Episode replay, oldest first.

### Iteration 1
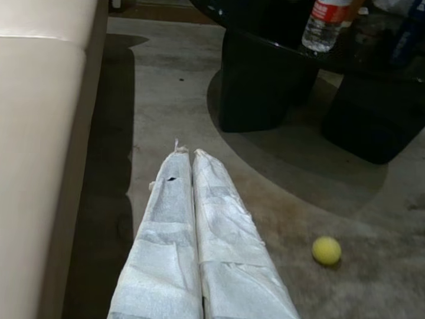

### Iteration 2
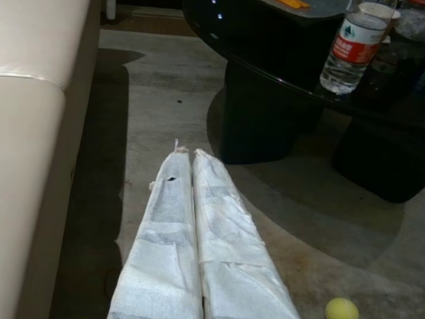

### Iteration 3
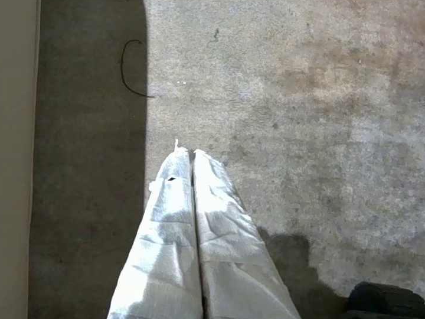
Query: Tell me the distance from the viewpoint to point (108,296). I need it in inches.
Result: 22.2
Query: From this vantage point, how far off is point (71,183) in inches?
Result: 22.2
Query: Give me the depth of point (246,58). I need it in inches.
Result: 24.3
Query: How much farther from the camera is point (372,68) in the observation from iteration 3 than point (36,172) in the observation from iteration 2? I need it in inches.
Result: 7.7
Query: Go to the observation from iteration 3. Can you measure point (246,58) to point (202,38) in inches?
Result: 2.9
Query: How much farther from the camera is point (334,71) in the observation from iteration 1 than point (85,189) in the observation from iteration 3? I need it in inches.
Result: 10.7
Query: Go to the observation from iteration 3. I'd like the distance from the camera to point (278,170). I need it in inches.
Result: 24.2
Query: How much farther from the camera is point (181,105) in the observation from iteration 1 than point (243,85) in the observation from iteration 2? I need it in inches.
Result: 15.9
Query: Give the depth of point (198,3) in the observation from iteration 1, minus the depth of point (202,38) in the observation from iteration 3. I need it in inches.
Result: 15.3
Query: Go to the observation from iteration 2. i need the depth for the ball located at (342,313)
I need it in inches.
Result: 32.6
